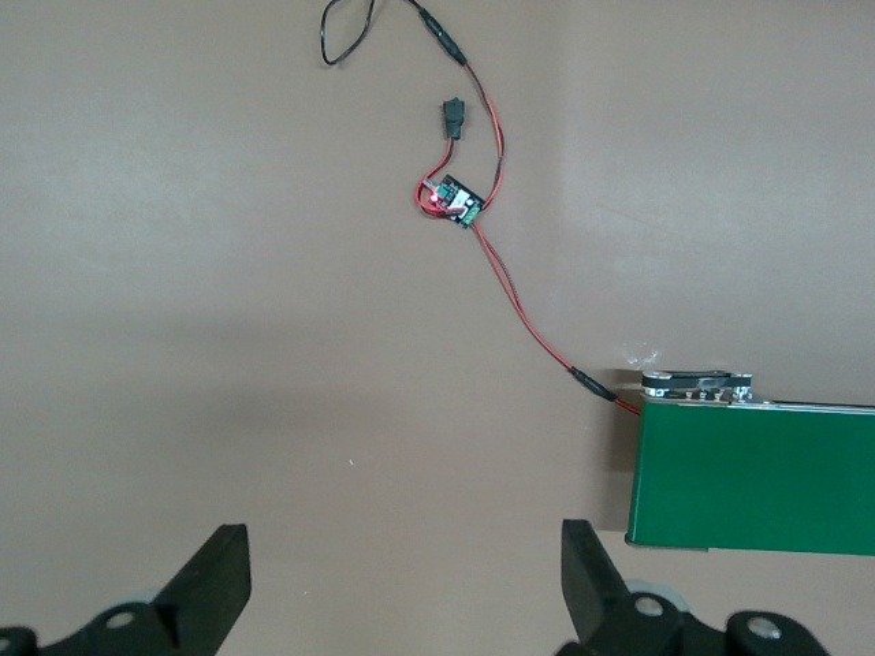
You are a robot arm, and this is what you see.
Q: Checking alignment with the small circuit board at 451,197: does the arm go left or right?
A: Easy: right.
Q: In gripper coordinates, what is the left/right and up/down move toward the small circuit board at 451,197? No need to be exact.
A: You'd move 2cm right and 17cm up.
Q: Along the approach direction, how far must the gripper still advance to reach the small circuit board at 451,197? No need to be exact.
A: 40cm forward.
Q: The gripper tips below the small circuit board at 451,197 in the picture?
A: Yes.
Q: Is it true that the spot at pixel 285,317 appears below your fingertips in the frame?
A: No.
